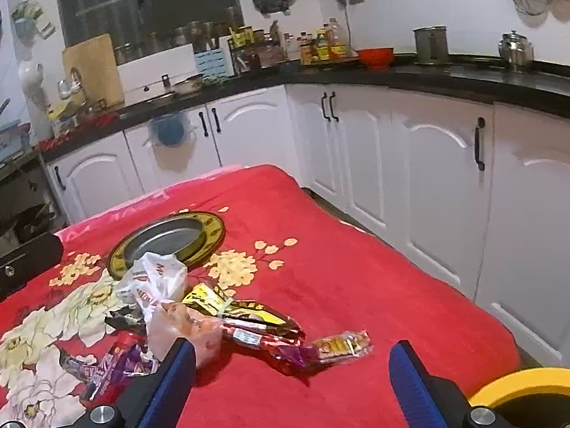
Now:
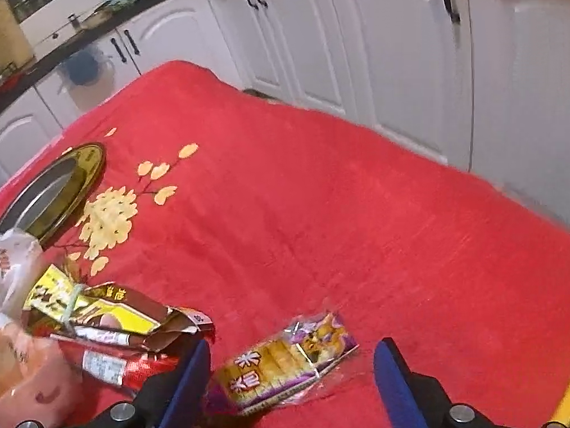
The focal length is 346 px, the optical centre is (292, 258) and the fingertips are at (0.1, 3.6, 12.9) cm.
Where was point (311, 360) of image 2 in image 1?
[352, 348]
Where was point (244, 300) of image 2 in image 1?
[320, 321]
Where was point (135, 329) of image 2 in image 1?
[273, 322]
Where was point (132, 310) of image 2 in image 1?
[270, 314]
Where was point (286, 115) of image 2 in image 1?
[348, 232]
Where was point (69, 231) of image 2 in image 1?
[198, 268]
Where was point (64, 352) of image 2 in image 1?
[222, 327]
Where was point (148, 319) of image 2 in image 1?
[280, 319]
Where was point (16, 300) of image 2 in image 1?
[174, 297]
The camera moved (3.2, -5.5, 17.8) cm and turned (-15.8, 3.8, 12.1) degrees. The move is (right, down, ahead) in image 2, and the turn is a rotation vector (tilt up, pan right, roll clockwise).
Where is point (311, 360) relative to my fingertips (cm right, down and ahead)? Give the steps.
In image 1: (352, 348)
Lens distortion: small
Corrected for the turn = (352, 348) rotated by (15.8, -3.8, -12.1) degrees = (334, 239)
Shift in y = 239 - 360 = -121 px
Pixels from centre = 239 - 258 = -19 px
Depth = (focal length × move down - pixels from centre × move ahead) / shift = (346 × (-5.5) - (-19) × 17.8) / (-121) = (-1903 - (-338.2)) / (-121) = -1564.8 / (-121) = 12.9 cm
Right of the camera = (x - centre x) × depth / focal length = (311 - 292) × 12.9 / 346 = 0.7 cm
Down from the camera = (y - centre y) × depth / focal length = (360 - 258) × 12.9 / 346 = 3.8 cm
From the fingertips = (right, down, depth) - fingertips = (0.7, 3.8, 12.9) - (0.1, 3.6, 12.9) = (0.6, 0.2, 0.0) cm
Between the fingers? yes
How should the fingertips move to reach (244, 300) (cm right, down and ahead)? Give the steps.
In image 1: (320, 321)
Lens distortion: small
Corrected for the turn = (320, 321) rotated by (15.8, -3.8, -12.1) degrees = (299, 221)
Shift in y = 221 - 300 = -79 px
Pixels from centre = 221 - 258 = -37 px
Depth = (focal length × move down - pixels from centre × move ahead) / shift = (346 × (-5.5) - (-37) × 17.8) / (-79) = (-1903 - (-658.6)) / (-79) = -1244.4 / (-79) = 15.8 cm
Right of the camera = (x - centre x) × depth / focal length = (244 - 292) × 15.8 / 346 = -2.2 cm
Down from the camera = (y - centre y) × depth / focal length = (300 - 258) × 15.8 / 346 = 1.9 cm
From the fingertips = (right, down, depth) - fingertips = (-2.2, 1.9, 15.8) - (0.1, 3.6, 12.9) = (-2.3, -1.7, 2.9) cm
Between the fingers? no
